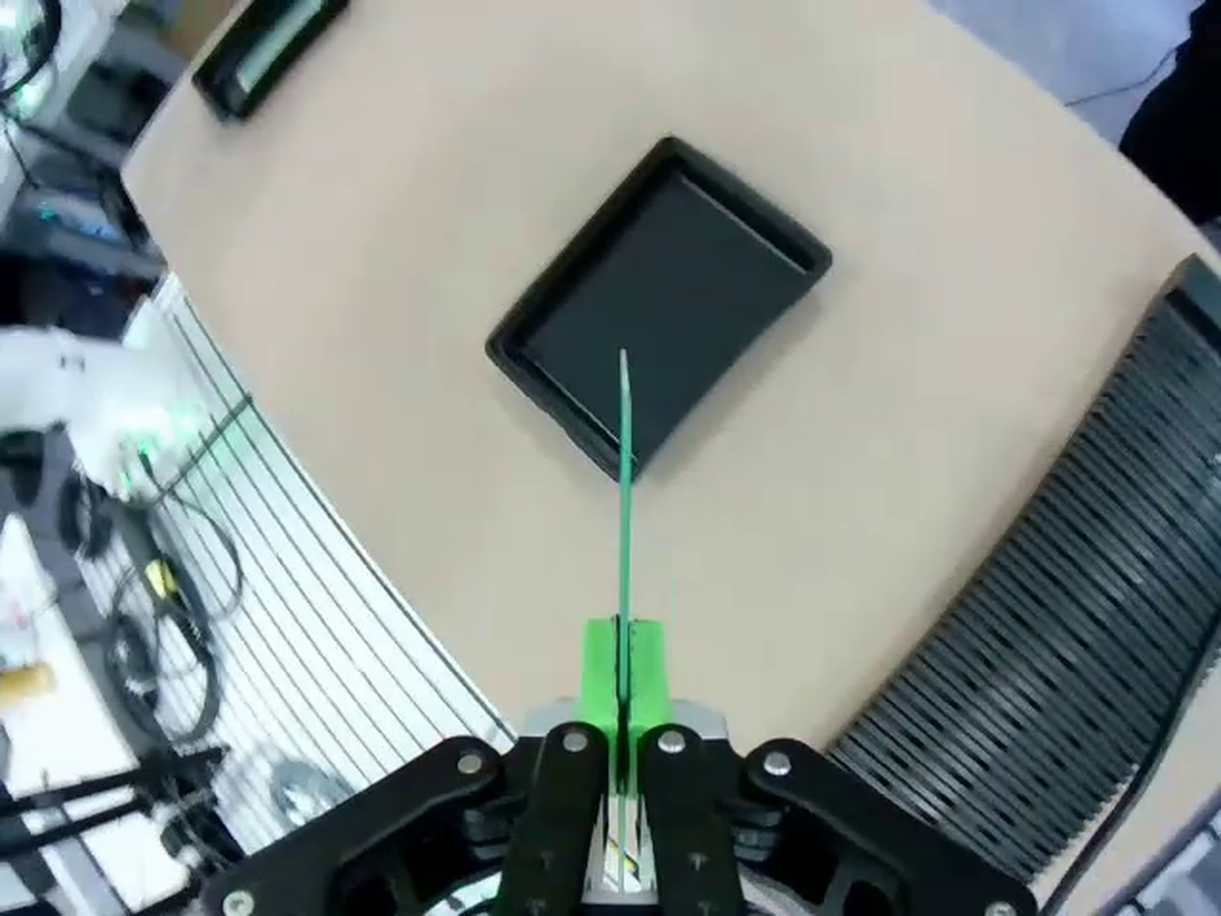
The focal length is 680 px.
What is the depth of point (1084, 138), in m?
0.354
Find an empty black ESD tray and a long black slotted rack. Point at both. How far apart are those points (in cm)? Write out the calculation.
Empty black ESD tray: pixel (659, 308), depth: about 43.8 cm
Long black slotted rack: pixel (1069, 632), depth: about 34.5 cm
Gap in the image plane: about 32.4 cm
Depth gap = 43.8 - 34.5 = 9.3 cm
Straight-line distance = sqrt(gap in the image plane^2 + depth gap^2) = sqrt(32.4^2 + 9.3^2) = 33.7 cm
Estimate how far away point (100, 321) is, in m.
1.935
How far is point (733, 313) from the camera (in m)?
0.424
